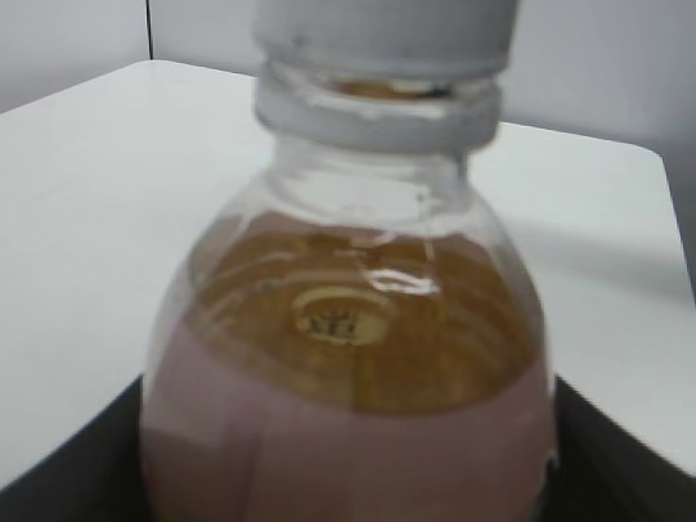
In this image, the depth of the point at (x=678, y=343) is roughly 0.34 metres.
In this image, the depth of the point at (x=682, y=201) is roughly 0.61 metres.
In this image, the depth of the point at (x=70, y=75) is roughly 0.64 metres.
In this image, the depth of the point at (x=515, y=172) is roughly 0.52 metres.
